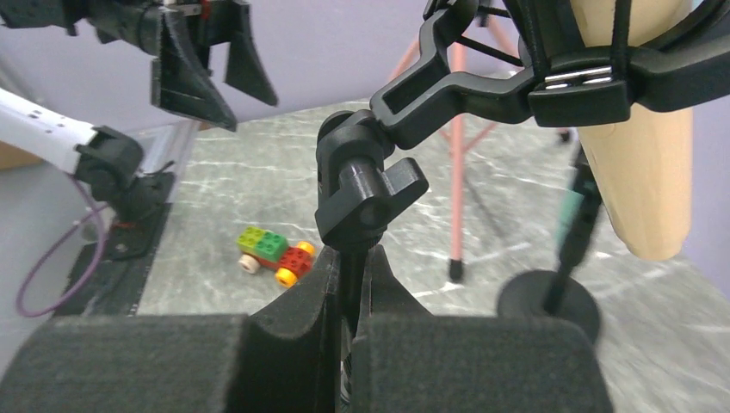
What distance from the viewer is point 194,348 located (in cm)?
3.2

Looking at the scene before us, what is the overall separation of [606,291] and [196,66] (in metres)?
0.51

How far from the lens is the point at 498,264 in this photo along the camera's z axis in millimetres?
481

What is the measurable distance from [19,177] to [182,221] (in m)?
0.46

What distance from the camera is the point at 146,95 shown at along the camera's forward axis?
31.29 inches

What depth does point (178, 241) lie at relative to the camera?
58.5 centimetres

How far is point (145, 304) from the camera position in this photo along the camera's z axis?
0.51 meters

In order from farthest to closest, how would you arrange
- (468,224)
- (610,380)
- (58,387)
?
(468,224) → (610,380) → (58,387)

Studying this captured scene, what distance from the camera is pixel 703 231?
43.1 cm

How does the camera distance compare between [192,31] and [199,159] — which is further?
[199,159]

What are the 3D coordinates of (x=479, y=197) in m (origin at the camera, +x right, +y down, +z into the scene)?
(0.164, -0.011, 0.568)

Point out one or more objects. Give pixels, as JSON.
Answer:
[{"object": "tan-yellow microphone", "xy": [641, 172]}]

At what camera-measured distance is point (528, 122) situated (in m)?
0.68

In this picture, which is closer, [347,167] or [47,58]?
[347,167]

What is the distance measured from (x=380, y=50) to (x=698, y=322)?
2.256ft

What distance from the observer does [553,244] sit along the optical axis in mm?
491

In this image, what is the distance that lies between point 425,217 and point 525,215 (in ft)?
0.46

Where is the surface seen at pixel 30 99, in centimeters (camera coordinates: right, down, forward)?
(-70.4, -21.7, 76.2)
